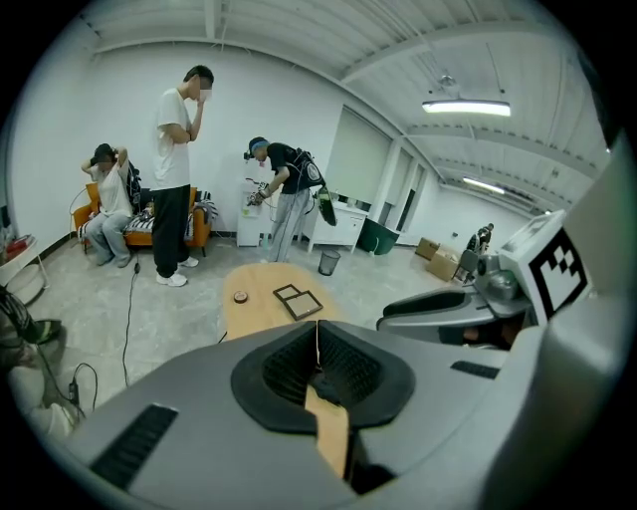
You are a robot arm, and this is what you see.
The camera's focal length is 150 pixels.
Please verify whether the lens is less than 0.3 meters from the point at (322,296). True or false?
False
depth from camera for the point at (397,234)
2.91 meters
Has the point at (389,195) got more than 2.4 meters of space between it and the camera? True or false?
True
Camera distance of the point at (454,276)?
2.98 meters
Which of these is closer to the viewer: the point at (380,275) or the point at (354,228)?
The point at (380,275)
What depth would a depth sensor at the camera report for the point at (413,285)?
2.10 meters
